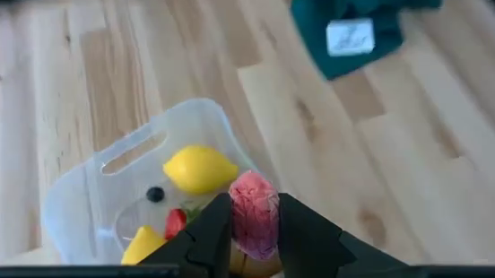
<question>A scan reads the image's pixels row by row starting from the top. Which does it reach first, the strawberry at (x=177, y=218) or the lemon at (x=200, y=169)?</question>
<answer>the lemon</answer>
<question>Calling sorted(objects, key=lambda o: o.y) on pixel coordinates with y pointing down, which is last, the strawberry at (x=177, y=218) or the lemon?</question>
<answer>the strawberry</answer>
